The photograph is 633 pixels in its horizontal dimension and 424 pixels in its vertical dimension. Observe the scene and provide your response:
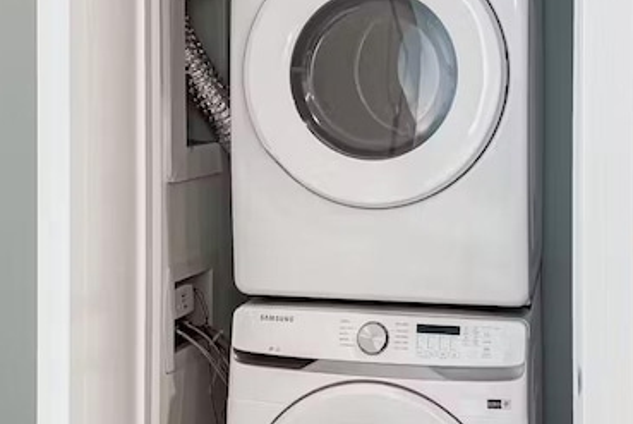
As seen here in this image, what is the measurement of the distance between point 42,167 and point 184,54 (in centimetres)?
90

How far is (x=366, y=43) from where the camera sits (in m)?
2.06

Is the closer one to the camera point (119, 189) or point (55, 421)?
point (55, 421)

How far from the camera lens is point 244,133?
82.7 inches

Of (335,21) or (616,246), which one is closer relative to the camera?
(616,246)

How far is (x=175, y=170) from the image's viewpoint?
2.12m

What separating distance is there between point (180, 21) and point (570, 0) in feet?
3.16

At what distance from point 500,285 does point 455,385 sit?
202 millimetres

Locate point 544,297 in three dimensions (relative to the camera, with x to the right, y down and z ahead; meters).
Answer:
(0.54, 0.20, 2.58)

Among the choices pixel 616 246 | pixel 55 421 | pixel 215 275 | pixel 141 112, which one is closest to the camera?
pixel 55 421

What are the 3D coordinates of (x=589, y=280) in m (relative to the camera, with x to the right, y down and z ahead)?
(0.41, 0.10, 1.61)

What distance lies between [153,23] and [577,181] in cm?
81

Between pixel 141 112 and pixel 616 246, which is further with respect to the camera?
pixel 141 112

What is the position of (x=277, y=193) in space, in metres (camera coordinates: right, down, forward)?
(-0.07, -0.04, 2.08)

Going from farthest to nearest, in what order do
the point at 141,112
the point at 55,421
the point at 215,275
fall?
the point at 215,275
the point at 141,112
the point at 55,421

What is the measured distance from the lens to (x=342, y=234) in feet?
6.72

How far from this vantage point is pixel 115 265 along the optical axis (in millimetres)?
1707

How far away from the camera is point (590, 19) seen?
1601 mm

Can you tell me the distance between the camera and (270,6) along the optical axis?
80.8 inches

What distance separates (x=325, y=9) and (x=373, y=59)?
0.13 metres

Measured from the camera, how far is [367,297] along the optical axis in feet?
6.74

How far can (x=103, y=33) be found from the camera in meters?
1.61

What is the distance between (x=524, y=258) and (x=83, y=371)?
87cm
